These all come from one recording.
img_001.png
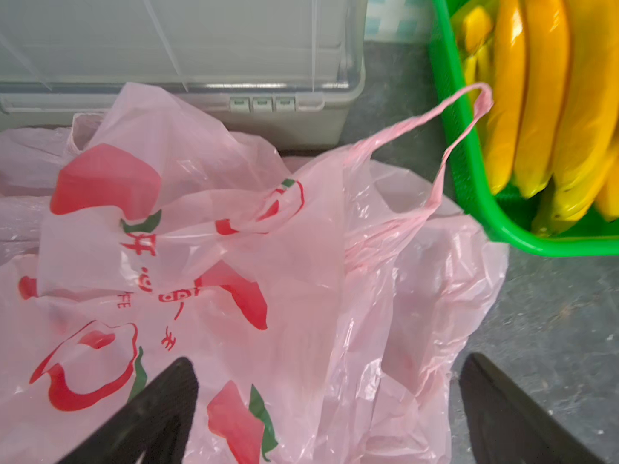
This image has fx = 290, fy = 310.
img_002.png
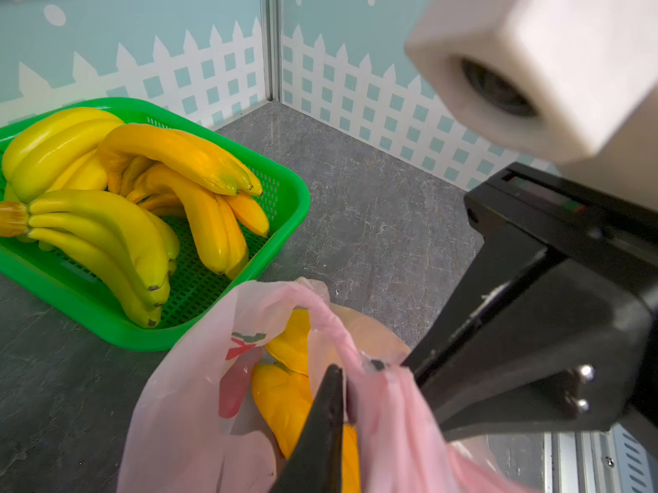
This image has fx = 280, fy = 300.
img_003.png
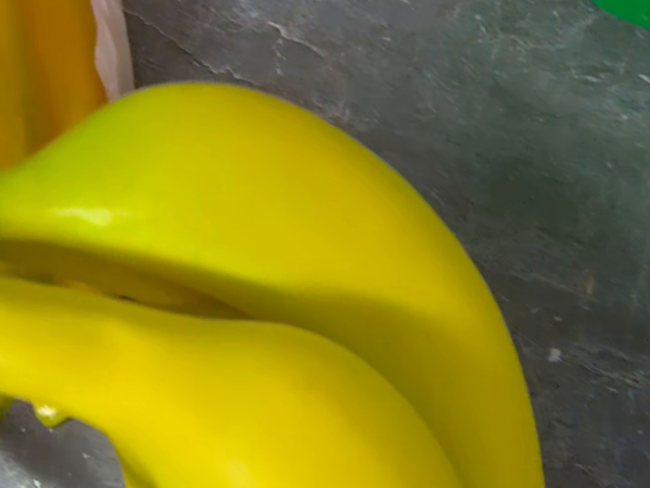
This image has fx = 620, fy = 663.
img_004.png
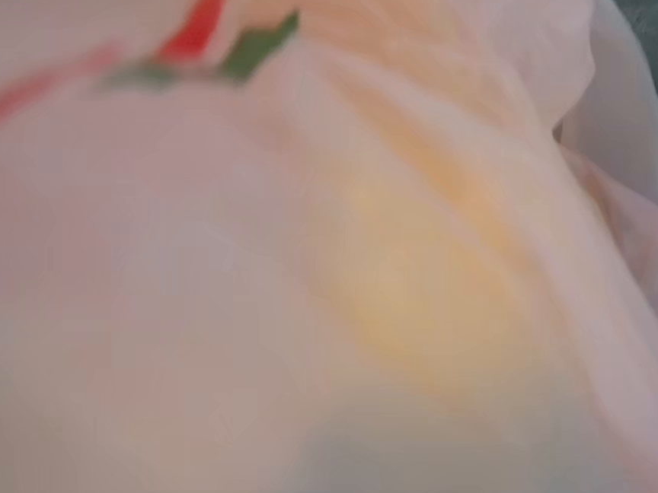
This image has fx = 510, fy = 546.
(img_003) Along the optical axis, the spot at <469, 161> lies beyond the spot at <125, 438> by 13.9cm.
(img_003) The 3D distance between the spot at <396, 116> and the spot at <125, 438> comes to 16.6cm.
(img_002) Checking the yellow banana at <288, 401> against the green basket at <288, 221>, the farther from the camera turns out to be the green basket.
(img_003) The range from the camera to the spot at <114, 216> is 8.6cm.
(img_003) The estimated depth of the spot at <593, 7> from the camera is 21.5cm.
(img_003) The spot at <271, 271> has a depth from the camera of 8.5cm.
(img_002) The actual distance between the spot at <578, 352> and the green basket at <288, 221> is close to 30.4cm.
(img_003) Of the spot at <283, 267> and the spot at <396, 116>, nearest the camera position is the spot at <283, 267>.
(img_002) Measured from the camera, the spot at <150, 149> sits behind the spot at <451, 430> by 24.9cm.
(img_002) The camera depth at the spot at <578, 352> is 6.5cm.
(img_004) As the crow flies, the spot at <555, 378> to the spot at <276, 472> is 5.7cm.
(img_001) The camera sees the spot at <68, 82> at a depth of 23.8cm.
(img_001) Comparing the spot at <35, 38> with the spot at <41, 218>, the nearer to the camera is the spot at <35, 38>.
